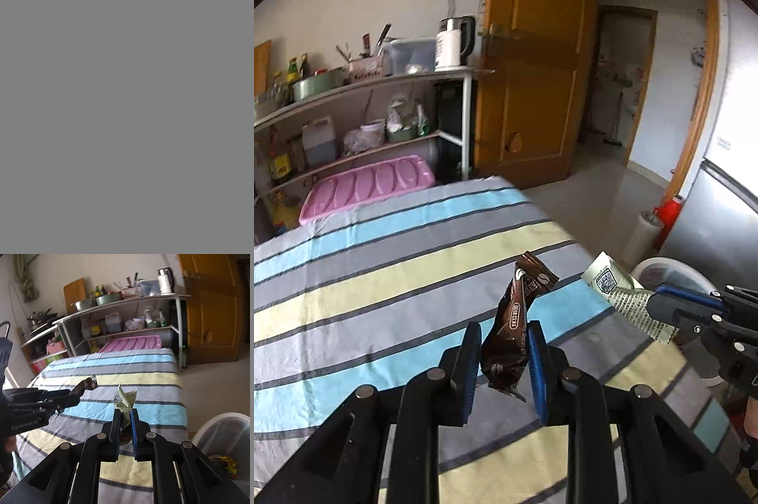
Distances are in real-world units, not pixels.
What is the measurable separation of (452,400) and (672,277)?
446 mm

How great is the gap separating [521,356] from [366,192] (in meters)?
0.832

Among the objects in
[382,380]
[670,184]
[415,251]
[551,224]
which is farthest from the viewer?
[670,184]

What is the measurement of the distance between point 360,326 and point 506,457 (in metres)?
0.164

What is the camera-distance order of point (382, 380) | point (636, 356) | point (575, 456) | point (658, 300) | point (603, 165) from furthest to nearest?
point (603, 165) → point (636, 356) → point (382, 380) → point (658, 300) → point (575, 456)

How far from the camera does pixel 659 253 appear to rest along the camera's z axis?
76.9cm

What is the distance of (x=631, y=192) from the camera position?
1731 millimetres

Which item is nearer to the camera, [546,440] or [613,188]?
[546,440]

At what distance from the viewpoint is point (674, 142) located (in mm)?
1717

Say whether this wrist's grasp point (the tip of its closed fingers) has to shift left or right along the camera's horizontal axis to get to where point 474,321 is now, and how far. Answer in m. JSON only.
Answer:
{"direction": "left", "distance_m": 0.025}

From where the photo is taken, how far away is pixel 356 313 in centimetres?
18.7

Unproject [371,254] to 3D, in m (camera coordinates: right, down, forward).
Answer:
(-0.156, 0.001, 0.247)

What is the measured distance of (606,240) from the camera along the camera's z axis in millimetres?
1174

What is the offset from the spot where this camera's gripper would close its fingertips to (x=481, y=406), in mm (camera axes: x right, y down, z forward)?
(-15, 68, 16)

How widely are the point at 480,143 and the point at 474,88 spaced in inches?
11.28

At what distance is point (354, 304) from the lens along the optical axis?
0.195 metres

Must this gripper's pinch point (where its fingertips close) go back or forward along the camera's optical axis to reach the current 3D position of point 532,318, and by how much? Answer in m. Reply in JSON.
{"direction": "forward", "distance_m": 0.077}

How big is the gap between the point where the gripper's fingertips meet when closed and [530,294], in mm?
25

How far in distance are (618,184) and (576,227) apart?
945 mm

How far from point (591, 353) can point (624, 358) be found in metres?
0.034

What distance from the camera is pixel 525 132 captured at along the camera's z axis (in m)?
1.205

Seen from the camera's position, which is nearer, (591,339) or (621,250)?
(591,339)

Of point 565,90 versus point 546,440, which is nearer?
point 546,440

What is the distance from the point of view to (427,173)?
2.756ft

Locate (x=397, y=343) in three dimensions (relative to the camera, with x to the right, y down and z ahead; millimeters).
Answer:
(-91, 75, 173)

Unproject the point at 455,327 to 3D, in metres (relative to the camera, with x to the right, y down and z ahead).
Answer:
(-0.043, 0.064, 0.192)

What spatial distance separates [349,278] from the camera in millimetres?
217
